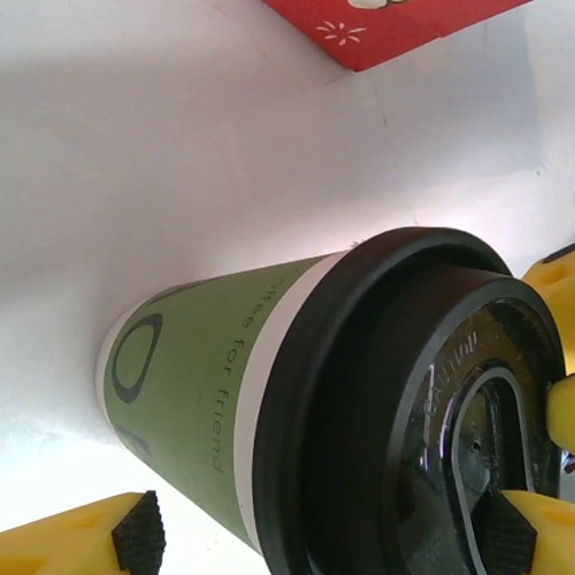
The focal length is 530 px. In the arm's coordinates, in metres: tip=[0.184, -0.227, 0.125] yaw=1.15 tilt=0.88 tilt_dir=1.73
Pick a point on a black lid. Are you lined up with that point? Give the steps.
Black lid: at (418, 359)
Where the gripper would land if it went straight down: (322, 518)
Error right in the image ~ 0.003 m
Error up in the image ~ 0.029 m
Image right, in the arm's axes = (cos(yaw), sin(yaw)) = (cos(1.15), sin(1.15)) = (0.408, 0.913)
Image up, in the arm's axes = (-sin(yaw), cos(yaw)) = (-0.913, 0.408)
Move = error right * image right + error up * image up = 0.003 * (0.408, 0.913) + 0.029 * (-0.913, 0.408) = (-0.025, 0.015) m
Target = tip + move = (0.184, -0.227) + (-0.025, 0.015) = (0.159, -0.212) m
Distance to move = sqrt((-0.025)**2 + 0.015**2) = 0.029 m
Lined up (within 0.02 m)? 0.029 >= 0.02, so no
